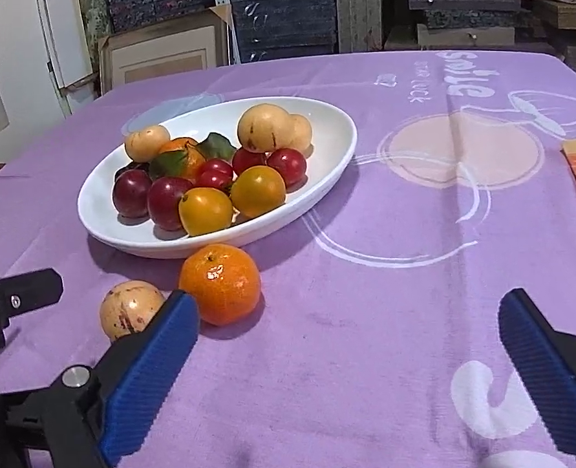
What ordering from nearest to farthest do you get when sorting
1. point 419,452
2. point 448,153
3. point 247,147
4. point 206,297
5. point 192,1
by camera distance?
point 419,452 < point 206,297 < point 247,147 < point 448,153 < point 192,1

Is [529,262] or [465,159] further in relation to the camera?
[465,159]

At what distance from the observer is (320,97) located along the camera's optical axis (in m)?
0.510

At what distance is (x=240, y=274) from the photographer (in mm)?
219

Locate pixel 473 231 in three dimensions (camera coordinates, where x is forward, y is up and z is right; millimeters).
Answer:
(253, 0, 127)

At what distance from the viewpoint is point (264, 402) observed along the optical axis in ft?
0.620

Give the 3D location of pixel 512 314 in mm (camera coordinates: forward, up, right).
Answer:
(98, -25, 62)

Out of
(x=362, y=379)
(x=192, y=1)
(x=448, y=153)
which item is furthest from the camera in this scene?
(x=192, y=1)

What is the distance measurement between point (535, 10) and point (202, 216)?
56.61 inches

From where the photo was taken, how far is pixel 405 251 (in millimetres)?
253

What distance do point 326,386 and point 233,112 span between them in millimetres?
338

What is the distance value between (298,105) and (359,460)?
1.143 feet

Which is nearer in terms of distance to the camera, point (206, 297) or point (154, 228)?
point (206, 297)

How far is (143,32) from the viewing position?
1391mm

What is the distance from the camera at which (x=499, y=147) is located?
33.3 cm

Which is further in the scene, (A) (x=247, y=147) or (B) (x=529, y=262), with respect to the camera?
(A) (x=247, y=147)

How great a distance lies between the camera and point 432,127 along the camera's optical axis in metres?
0.387

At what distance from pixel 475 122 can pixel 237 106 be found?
0.269 meters

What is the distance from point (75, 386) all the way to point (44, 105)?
1683 mm

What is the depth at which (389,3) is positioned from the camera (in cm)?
124.9

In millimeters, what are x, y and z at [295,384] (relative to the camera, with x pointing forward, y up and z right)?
(194, -78, 2)

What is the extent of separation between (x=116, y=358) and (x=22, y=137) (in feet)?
5.278

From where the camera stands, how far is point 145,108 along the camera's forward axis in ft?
2.074
